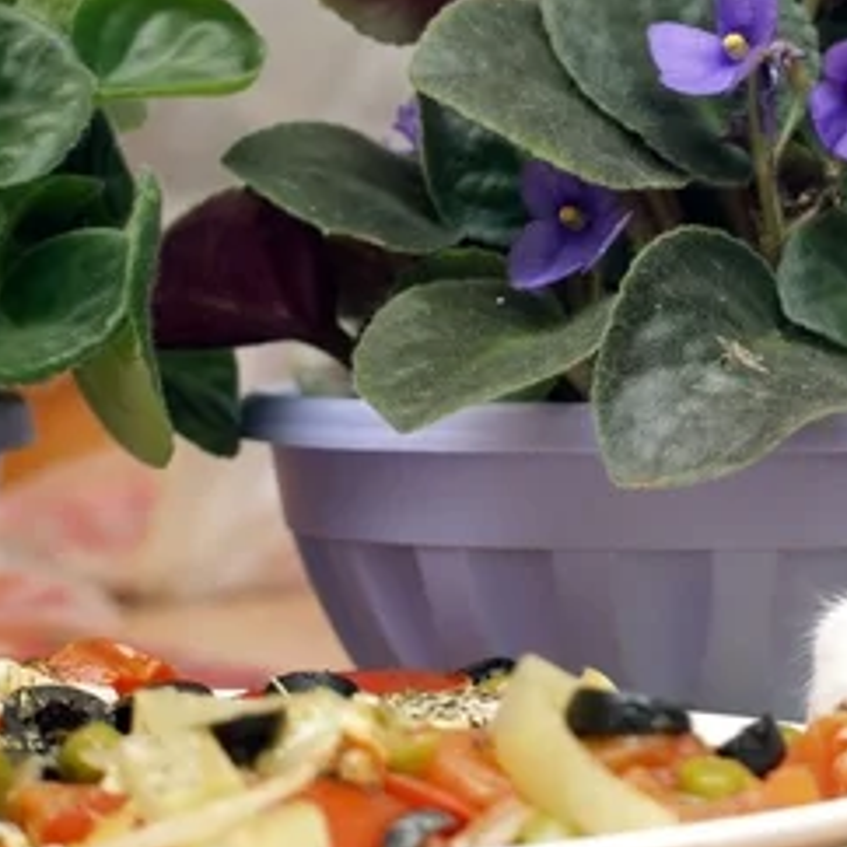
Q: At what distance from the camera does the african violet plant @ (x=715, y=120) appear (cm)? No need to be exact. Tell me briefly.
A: It's 75 cm away.
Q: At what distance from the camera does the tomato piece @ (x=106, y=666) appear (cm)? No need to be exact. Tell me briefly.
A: It's 67 cm away.
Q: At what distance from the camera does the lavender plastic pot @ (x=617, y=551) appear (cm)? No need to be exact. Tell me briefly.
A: It's 73 cm away.
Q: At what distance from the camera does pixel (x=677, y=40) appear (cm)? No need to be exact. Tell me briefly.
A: It's 72 cm away.
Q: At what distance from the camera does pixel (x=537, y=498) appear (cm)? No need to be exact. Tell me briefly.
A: It's 73 cm away.
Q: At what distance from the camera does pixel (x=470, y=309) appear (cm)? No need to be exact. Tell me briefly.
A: It's 74 cm away.
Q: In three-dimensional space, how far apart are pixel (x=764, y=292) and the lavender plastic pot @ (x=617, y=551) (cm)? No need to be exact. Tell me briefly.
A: 6 cm or so.
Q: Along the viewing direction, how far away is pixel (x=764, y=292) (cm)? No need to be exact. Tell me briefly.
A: About 73 cm from the camera.
